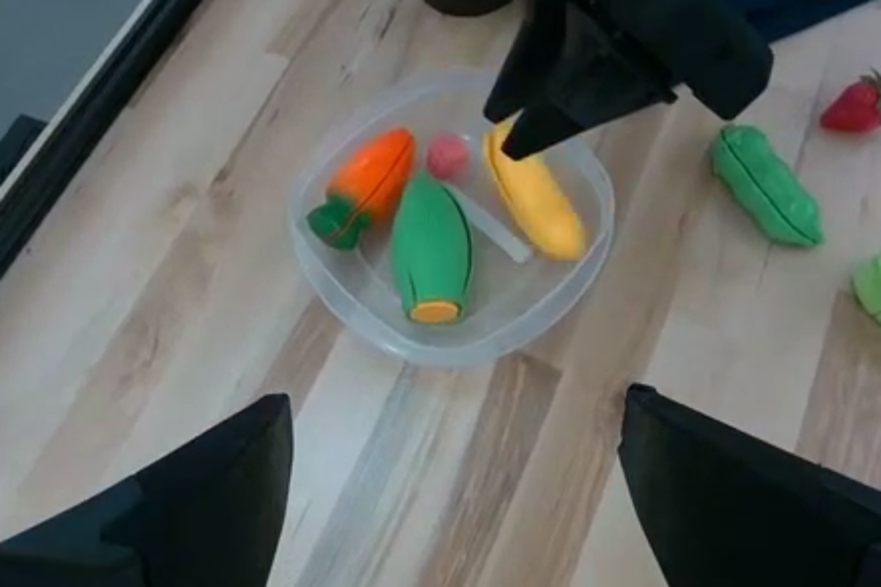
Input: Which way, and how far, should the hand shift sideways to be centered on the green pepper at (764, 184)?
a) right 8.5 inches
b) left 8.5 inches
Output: a
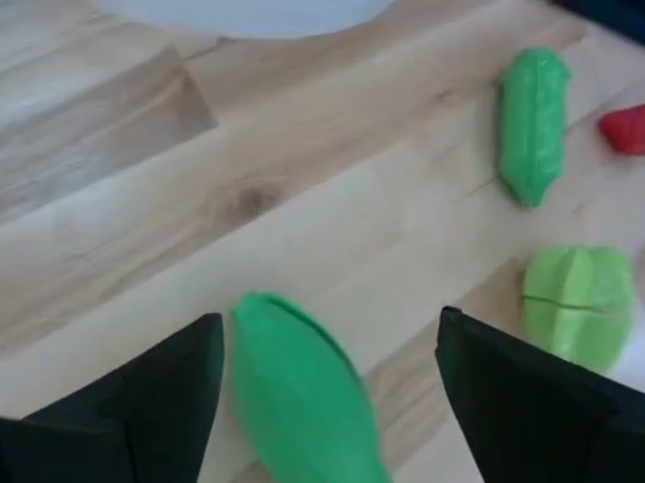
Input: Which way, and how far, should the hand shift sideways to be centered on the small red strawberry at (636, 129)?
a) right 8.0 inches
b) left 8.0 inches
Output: a
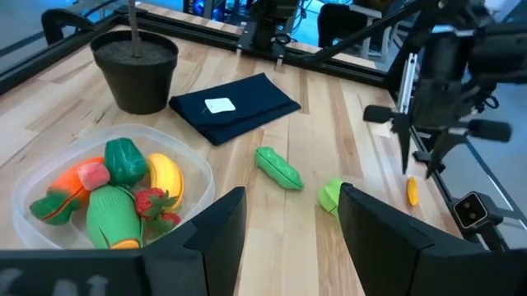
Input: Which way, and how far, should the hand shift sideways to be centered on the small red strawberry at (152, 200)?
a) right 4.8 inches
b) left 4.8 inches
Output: b
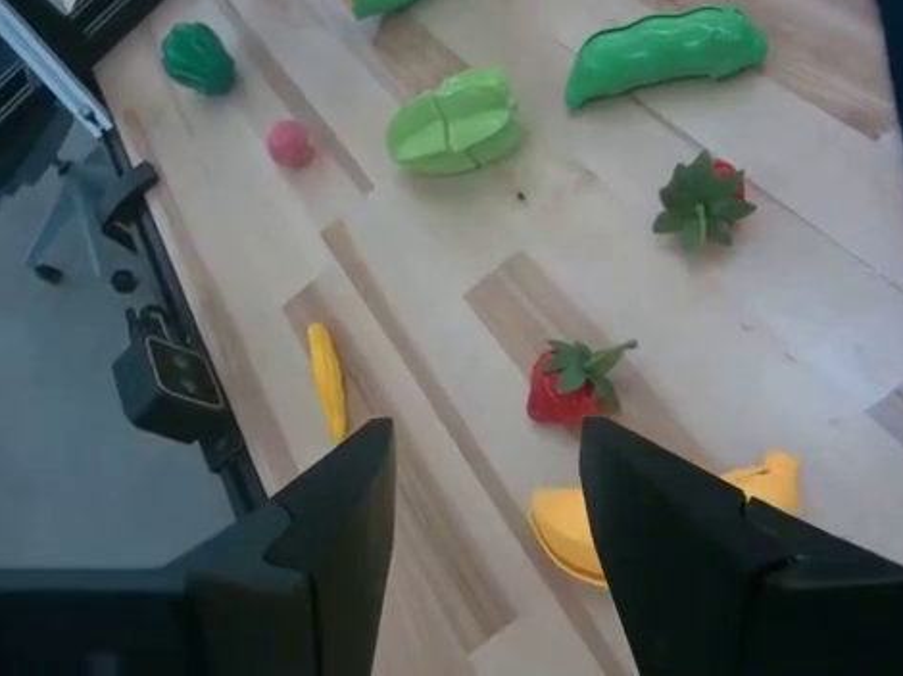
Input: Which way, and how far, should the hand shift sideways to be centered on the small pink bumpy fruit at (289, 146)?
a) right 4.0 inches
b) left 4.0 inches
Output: b
